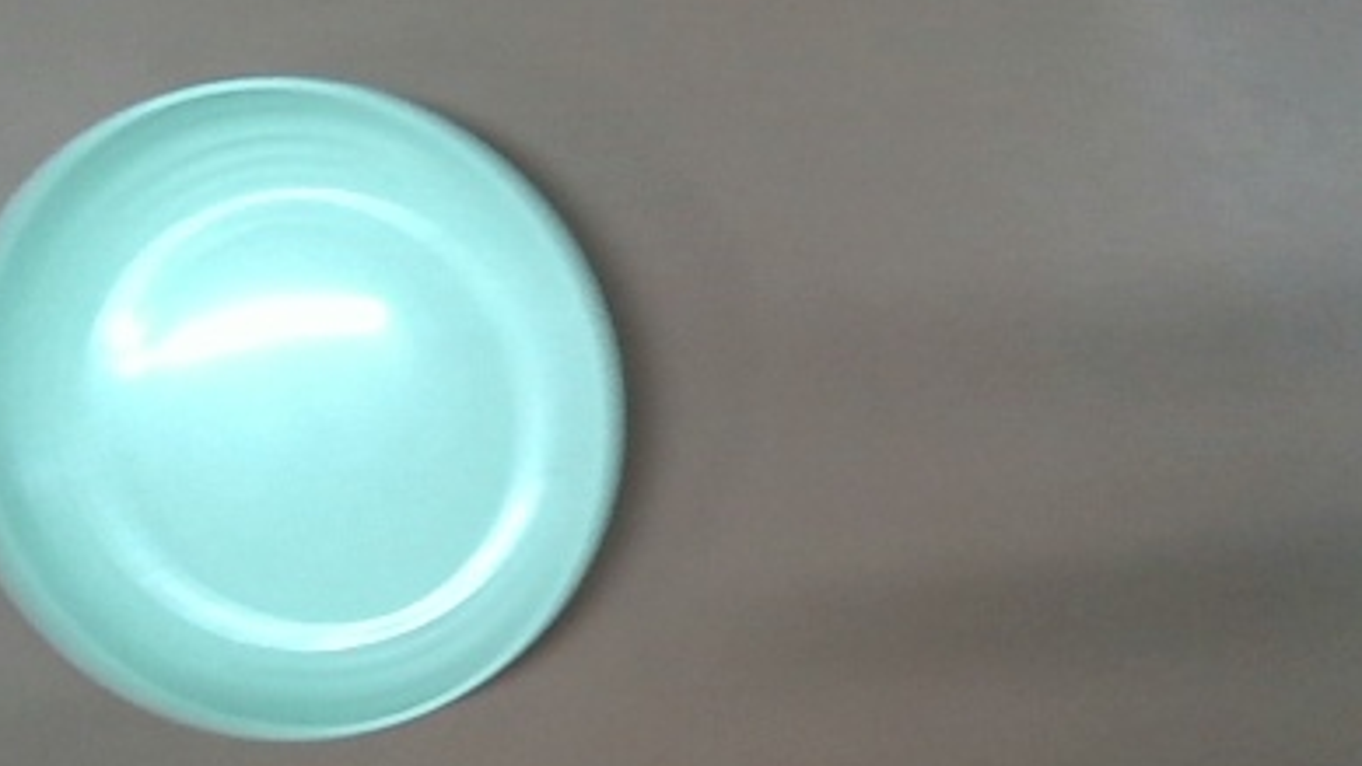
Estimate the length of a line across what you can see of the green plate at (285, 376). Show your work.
True size ≈ 19.9 cm
Opposite edges: (283, 78), (283, 736)
Size in pixels = 736 - 78 = 658 px
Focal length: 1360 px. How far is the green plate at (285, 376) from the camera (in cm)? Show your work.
Depth = focal length × true size / size in pixels = 1360 × 19.9 / 658 = 41.1 cm
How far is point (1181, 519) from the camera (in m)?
0.443
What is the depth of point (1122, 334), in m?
0.432
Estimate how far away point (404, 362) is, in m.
0.426
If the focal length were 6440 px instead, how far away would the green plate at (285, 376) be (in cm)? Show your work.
Depth = focal length × true size / size in pixels = 6440 × 19.9 / 658 = 194.8 cm
